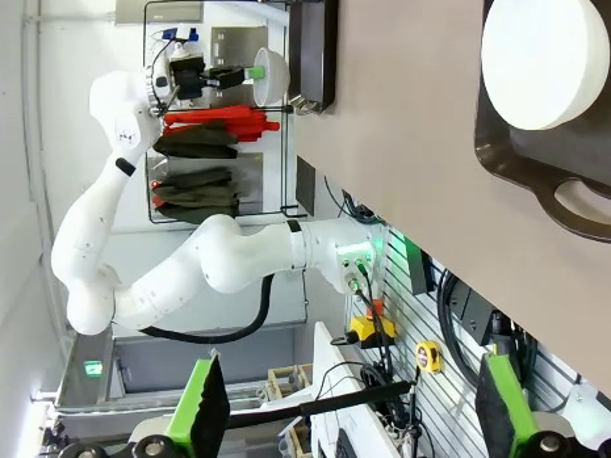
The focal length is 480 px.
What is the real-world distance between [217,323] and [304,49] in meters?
3.72

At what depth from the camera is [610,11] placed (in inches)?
10.16

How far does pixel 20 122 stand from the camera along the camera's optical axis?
11.325 feet

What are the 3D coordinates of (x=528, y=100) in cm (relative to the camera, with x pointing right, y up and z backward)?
(15.1, 8.9, -29.1)

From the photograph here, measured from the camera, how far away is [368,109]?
0.72 meters

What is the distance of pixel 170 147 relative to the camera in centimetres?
431.4

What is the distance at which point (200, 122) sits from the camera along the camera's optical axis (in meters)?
4.32

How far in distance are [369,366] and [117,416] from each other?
2.83 m

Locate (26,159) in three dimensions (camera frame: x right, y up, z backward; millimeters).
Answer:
(-2418, 602, -3606)

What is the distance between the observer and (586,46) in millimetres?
231

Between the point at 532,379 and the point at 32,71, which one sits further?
the point at 32,71

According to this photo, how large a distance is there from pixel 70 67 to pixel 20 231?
4.886ft

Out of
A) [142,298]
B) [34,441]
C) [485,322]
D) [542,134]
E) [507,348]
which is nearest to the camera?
[542,134]

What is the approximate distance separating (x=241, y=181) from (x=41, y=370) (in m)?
2.61

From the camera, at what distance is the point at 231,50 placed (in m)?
4.08

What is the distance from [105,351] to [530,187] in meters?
4.16

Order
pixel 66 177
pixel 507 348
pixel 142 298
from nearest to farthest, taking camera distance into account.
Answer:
pixel 507 348 < pixel 142 298 < pixel 66 177

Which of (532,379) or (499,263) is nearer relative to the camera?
(499,263)

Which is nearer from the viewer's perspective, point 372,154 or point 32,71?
point 372,154

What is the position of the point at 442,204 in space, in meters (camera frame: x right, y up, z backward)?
(0.156, 0.029, -0.527)

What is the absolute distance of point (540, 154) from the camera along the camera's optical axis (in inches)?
14.00

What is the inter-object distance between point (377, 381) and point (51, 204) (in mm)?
3983

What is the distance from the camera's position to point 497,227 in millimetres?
426
